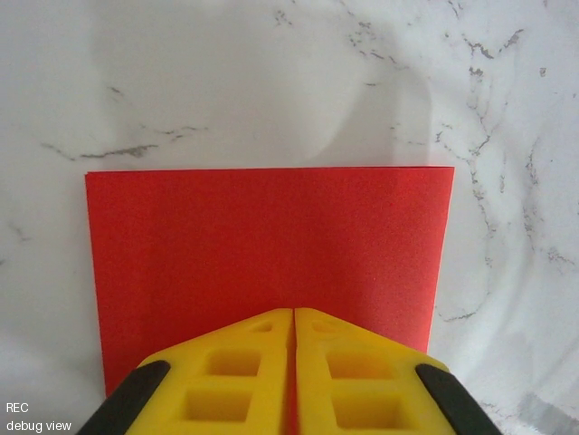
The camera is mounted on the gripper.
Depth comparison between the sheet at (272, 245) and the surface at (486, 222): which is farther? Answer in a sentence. Between the sheet at (272, 245) and the surface at (486, 222), the greater distance from the camera belongs to the surface at (486, 222).
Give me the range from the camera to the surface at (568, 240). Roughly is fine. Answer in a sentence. The range from the camera to the surface at (568, 240) is 17 cm.
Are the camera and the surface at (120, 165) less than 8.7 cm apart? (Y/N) Y
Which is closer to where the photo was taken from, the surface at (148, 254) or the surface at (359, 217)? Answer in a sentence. The nearer to the camera, of the surface at (148, 254) and the surface at (359, 217), is the surface at (148, 254).
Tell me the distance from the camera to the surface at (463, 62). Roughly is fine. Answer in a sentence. The distance between the camera and the surface at (463, 62) comes out to 11 cm.
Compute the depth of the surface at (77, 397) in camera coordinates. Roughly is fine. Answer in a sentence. The camera depth at the surface at (77, 397) is 7 cm.
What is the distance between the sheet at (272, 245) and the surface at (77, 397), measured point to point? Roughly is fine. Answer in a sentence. The 3D distance between the sheet at (272, 245) and the surface at (77, 397) comes to 5 cm.
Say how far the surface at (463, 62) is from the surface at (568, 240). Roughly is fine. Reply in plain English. Straight-line distance, the surface at (463, 62) to the surface at (568, 240): 12 cm.
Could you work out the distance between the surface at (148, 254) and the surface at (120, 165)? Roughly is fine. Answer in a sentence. As the crow flies, the surface at (148, 254) to the surface at (120, 165) is 2 cm.
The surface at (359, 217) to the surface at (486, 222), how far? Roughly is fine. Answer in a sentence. Taking depth into account, the surface at (359, 217) and the surface at (486, 222) are 6 cm apart.
